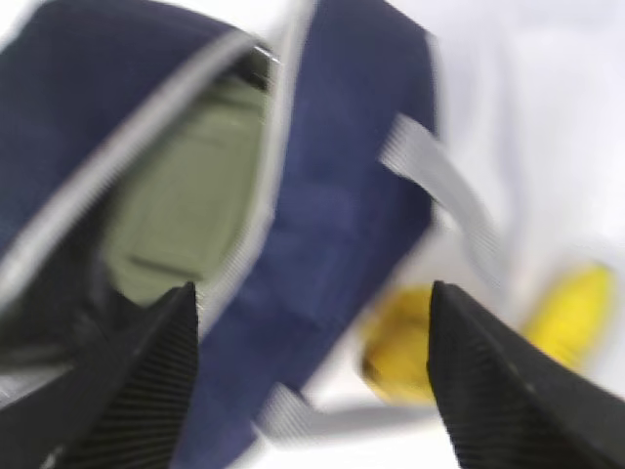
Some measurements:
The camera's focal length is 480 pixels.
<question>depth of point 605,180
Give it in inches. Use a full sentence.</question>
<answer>In this image, the depth of point 605,180 is roughly 10.3 in.</answer>
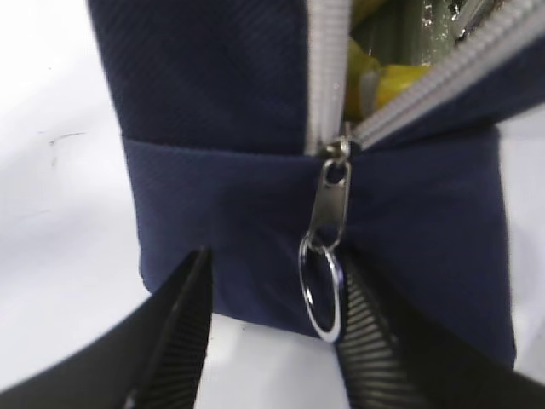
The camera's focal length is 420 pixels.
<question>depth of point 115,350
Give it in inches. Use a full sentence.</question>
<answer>In this image, the depth of point 115,350 is roughly 2.8 in.</answer>
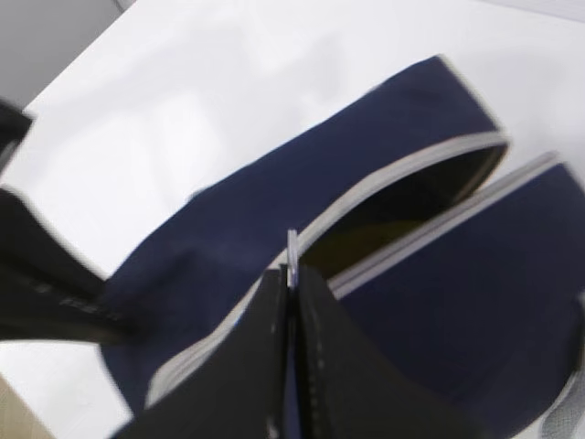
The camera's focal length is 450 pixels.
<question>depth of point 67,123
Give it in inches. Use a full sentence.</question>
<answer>In this image, the depth of point 67,123 is roughly 23.3 in.</answer>
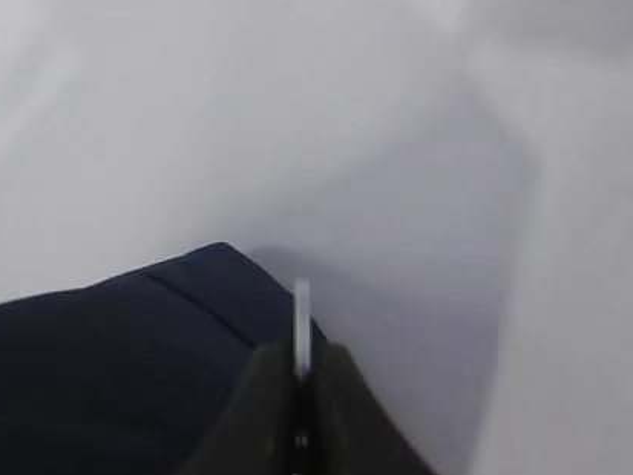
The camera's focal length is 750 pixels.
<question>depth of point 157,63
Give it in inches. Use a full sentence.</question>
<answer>In this image, the depth of point 157,63 is roughly 13.2 in.</answer>
